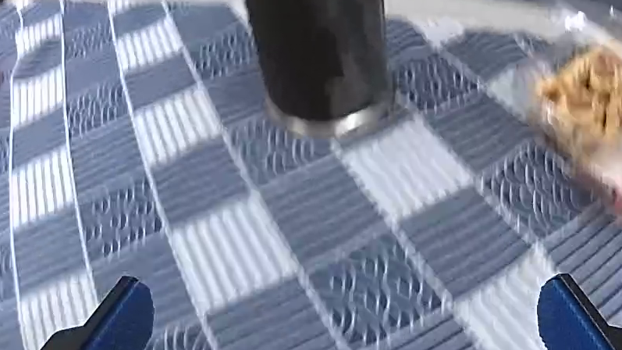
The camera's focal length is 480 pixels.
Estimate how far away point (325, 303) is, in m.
0.306
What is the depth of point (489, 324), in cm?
28.3
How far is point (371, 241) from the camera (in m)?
0.333
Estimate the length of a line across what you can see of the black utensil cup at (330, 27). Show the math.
True span ≈ 9.8 cm
Edge pixels: (253, 35), (383, 23)
Span in the image = √((383 - 253)² + (35 - 23)²) = 131 px
